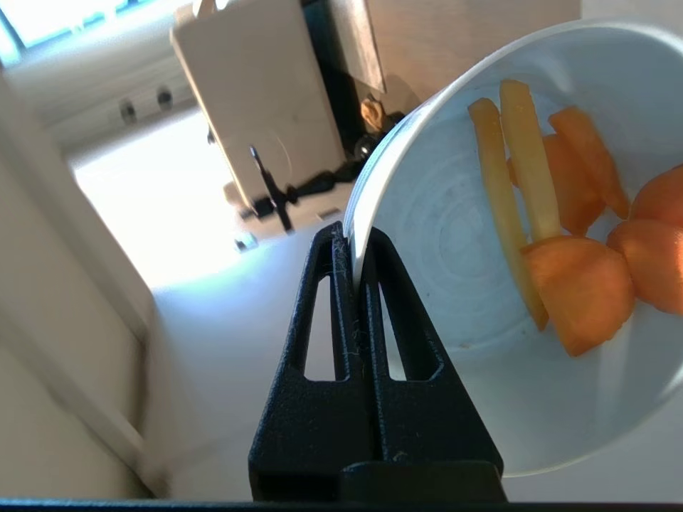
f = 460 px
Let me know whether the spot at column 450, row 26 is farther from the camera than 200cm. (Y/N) N.
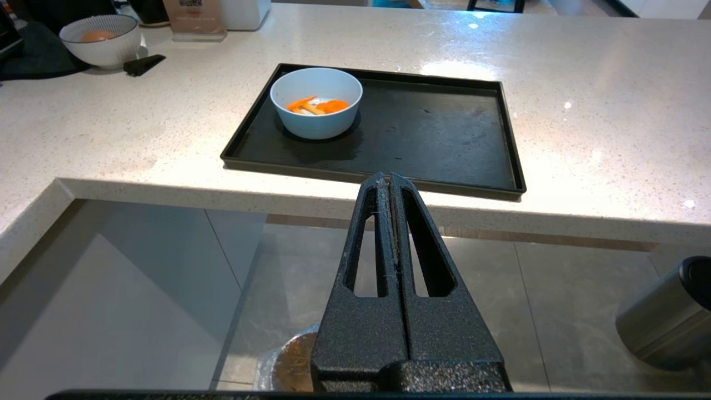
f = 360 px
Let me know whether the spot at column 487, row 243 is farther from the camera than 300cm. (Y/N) N.
